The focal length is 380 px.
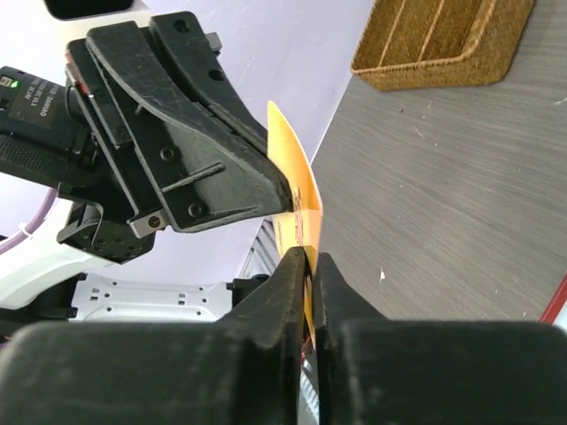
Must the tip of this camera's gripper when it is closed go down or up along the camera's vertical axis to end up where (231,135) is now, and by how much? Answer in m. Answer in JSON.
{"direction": "up", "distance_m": 0.048}

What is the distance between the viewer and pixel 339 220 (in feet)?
2.075

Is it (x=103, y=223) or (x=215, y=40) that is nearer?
(x=215, y=40)

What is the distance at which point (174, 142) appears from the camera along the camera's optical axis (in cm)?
18.9

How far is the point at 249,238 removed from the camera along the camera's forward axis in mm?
898

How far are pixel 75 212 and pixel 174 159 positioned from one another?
18.5cm

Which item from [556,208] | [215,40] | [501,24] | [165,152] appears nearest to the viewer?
[165,152]

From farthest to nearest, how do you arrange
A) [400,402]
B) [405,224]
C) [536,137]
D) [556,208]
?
1. [405,224]
2. [536,137]
3. [556,208]
4. [400,402]

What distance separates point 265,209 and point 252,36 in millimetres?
638

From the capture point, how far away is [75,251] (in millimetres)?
339

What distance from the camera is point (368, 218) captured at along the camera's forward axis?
0.569 m

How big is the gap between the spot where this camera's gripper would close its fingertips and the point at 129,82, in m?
0.107

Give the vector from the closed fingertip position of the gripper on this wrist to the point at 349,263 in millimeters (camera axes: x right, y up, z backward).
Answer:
(91, -60, -431)

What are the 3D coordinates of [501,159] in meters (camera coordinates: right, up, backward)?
(0.239, 0.058, -0.397)

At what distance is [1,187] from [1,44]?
0.221 m

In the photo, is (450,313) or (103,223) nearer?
(103,223)

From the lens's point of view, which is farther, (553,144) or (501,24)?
(501,24)

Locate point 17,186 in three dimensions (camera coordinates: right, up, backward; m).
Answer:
(-0.439, 0.043, -0.671)

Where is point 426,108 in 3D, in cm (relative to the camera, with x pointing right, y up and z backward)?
(20.1, 14.6, -52.1)

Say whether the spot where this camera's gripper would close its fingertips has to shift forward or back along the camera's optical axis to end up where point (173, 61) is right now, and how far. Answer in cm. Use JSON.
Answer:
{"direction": "forward", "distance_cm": 3.1}

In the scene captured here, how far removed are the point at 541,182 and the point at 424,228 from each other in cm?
14.7

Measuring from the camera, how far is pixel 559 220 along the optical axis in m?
0.329

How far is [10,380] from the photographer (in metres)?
0.033

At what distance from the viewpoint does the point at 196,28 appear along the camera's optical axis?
0.193 m

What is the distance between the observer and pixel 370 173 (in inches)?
23.34

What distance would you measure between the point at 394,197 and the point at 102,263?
370 millimetres

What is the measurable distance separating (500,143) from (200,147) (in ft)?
1.201
